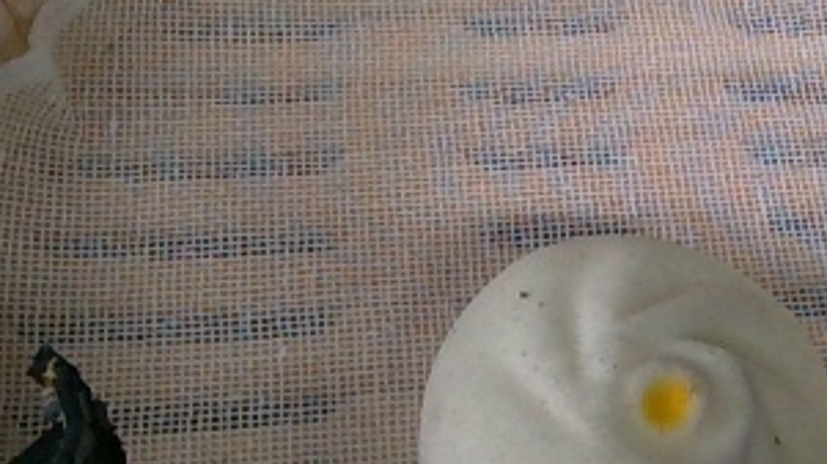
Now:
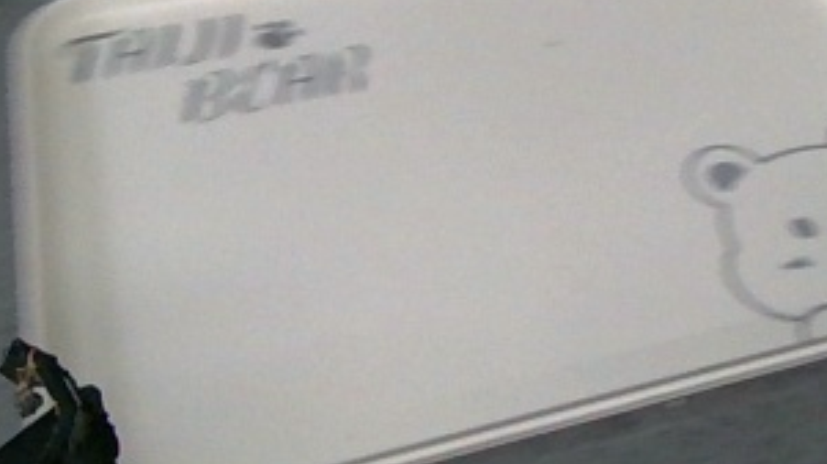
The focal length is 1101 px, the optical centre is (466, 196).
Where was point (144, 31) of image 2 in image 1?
out of view
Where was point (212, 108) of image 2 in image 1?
out of view
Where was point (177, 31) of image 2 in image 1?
out of view
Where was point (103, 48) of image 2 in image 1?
out of view
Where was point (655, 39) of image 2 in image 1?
out of view
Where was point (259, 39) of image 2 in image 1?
out of view
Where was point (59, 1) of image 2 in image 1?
out of view
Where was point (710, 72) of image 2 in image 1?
out of view
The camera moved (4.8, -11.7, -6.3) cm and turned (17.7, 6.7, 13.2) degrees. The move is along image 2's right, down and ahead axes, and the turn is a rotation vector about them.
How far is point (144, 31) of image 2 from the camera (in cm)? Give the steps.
Match in image 1: out of view, so can't triangulate
Estimated depth: about 53.7 cm
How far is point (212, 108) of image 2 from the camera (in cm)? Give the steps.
Match in image 1: out of view, so can't triangulate
Estimated depth: about 49.9 cm
